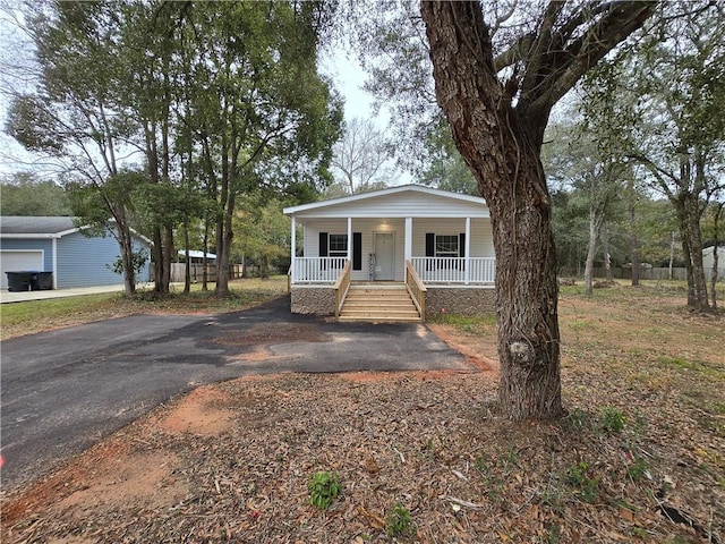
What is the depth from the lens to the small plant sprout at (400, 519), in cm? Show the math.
Edges: (398, 503), (398, 539)
Physical size across the view ≈ 21.0 cm
Size in pixels = 539 − 503 = 36 px
Focal length ≈ 330 px
Distance from the camera = focal length × physical size / size in pixels = 330 × 21.0 / 36 = 192.5 cm
